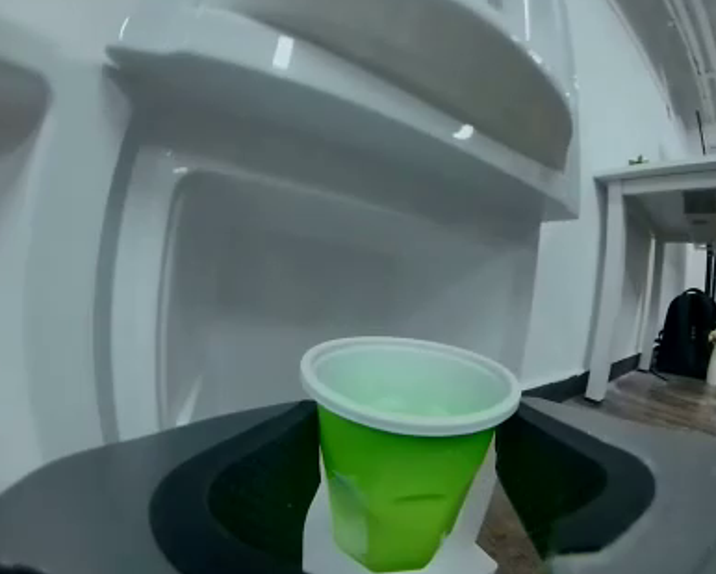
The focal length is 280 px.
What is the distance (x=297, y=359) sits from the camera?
31.5 cm

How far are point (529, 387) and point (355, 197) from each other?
28.16 inches

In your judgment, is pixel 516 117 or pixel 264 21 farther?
pixel 516 117

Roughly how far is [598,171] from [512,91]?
37.62 inches

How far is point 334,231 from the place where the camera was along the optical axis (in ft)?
0.992

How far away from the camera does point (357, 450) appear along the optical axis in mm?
88

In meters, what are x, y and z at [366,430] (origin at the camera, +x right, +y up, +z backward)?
(0.002, -0.044, -0.083)

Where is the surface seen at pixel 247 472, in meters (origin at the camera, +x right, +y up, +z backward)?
(-0.032, -0.052, -0.072)

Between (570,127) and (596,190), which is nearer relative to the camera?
(570,127)

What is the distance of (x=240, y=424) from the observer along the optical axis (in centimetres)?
8.6

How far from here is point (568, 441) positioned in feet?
0.200

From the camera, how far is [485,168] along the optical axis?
0.132 metres

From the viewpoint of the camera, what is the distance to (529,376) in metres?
0.619

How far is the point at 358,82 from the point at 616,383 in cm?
135.2

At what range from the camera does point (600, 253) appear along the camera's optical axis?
2.357ft

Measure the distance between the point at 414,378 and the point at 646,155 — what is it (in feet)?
6.202

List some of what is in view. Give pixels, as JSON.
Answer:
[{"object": "black backpack", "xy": [685, 333]}]

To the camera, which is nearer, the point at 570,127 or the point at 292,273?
the point at 570,127
